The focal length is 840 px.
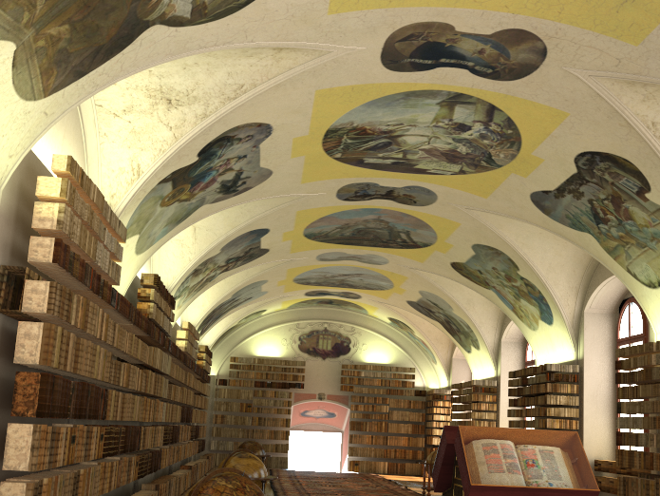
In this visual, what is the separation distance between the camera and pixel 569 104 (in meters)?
13.6

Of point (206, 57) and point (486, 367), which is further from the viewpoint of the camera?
point (486, 367)

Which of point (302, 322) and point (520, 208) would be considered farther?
point (302, 322)

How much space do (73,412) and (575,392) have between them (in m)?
14.6

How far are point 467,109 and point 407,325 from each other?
23.4 meters

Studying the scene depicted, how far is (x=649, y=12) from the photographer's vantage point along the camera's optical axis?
34.9ft

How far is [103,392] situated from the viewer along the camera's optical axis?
1258cm

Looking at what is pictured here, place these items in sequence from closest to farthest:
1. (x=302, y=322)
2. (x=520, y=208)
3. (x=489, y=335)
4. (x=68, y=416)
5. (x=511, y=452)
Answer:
(x=511, y=452) < (x=68, y=416) < (x=520, y=208) < (x=489, y=335) < (x=302, y=322)

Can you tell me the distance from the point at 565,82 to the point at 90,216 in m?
7.32

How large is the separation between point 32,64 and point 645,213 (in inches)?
447

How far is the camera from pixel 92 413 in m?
11.8

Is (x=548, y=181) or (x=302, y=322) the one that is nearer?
(x=548, y=181)

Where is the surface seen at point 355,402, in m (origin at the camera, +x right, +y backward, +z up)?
(1.19, -38.64, -7.13)

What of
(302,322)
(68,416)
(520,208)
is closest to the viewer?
(68,416)

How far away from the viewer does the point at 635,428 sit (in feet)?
53.1

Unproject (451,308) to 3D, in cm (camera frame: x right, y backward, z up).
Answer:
(439, -3017, -218)

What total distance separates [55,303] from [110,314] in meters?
4.35

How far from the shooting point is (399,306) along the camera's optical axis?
34735 mm

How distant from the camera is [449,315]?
31.2 meters

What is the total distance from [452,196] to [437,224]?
8.66 feet

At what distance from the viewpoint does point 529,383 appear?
23215 mm

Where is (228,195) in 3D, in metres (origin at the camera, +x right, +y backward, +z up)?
(-2.10, -17.59, 1.09)

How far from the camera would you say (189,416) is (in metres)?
27.0
